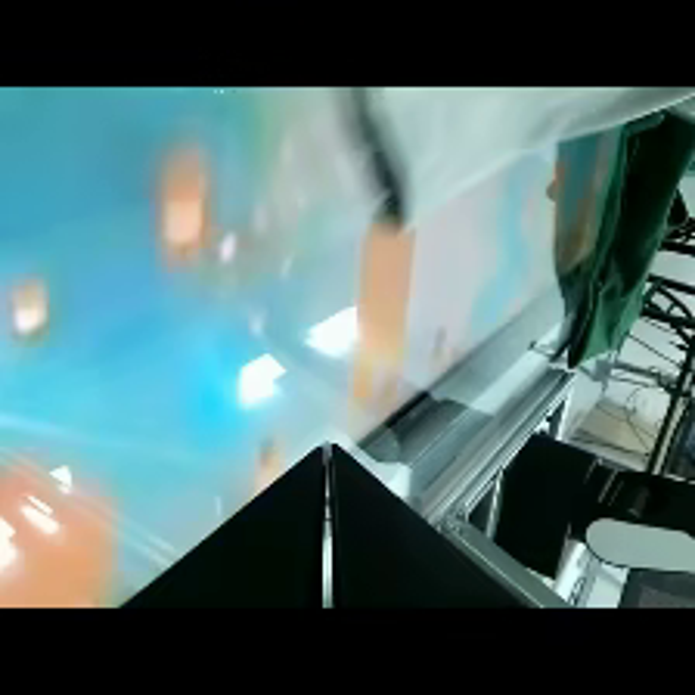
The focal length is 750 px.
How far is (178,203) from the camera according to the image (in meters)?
0.269

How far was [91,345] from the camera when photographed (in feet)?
0.854

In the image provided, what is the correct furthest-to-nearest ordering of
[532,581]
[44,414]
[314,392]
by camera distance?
[532,581]
[314,392]
[44,414]

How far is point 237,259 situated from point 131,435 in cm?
8.3

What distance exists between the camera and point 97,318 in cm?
25.8

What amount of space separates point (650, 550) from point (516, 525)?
12.7cm

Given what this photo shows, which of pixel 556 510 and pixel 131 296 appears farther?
pixel 556 510

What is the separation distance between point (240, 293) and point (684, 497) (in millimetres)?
566

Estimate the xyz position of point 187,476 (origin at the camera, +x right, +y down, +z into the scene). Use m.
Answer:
(-0.061, 0.052, 0.334)

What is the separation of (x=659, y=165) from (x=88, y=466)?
70.5 centimetres

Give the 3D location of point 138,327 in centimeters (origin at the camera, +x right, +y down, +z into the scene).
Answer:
(-6.9, -1.2, 27.6)

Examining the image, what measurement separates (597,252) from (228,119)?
2.127 ft

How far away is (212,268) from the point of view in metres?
0.297

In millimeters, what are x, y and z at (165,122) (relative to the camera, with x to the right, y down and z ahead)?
(-53, -80, 252)

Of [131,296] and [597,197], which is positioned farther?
[597,197]

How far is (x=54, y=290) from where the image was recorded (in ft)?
0.781

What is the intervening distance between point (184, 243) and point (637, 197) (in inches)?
26.13

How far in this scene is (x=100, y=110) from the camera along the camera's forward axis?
0.229 metres

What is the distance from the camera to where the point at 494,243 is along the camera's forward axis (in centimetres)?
56.4

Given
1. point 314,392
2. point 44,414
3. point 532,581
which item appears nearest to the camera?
point 44,414

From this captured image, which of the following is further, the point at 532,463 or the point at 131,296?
the point at 532,463

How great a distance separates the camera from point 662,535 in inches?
27.24

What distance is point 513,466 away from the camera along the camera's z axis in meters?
0.757
